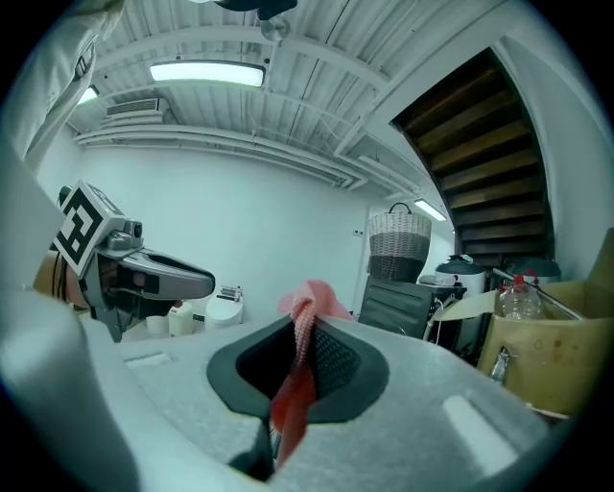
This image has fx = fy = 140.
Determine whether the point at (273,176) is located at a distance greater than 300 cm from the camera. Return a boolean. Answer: false
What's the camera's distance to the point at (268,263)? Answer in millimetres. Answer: 2028 mm or so.
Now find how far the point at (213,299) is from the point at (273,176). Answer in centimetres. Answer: I get 192 cm.
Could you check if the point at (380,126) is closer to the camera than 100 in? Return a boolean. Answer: true
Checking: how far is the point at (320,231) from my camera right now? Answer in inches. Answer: The camera is 91 in from the point at (320,231).
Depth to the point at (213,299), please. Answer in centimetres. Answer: 154 cm, roughly.
